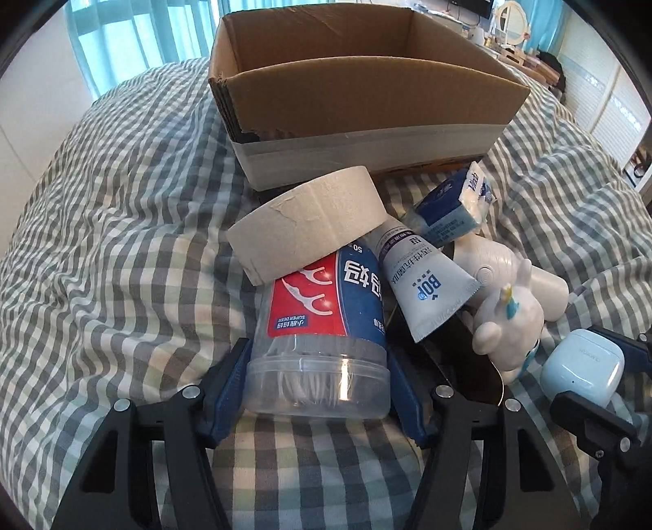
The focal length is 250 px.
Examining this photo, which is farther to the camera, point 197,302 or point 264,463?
point 197,302

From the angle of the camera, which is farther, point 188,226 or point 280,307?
point 188,226

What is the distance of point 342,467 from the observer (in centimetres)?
7.9

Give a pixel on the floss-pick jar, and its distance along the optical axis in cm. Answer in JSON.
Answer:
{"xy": [322, 326], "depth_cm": 8.6}

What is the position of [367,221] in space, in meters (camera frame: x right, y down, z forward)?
(0.020, -0.022, 0.099)

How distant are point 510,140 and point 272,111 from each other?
26.9cm

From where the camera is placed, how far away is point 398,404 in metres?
0.080

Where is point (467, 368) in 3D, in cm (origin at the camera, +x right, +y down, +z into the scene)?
(7.3, 4.5, 10.1)

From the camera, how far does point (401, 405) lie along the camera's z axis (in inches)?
3.02

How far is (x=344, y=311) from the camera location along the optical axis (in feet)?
0.297

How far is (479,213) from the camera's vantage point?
104 millimetres

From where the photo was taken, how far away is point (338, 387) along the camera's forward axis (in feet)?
0.250

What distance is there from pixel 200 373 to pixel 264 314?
1.62 inches

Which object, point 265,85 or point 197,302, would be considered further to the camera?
point 197,302

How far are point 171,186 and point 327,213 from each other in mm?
135

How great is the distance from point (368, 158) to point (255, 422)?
16.3 cm

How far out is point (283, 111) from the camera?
0.321 feet

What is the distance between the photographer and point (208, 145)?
0.172m
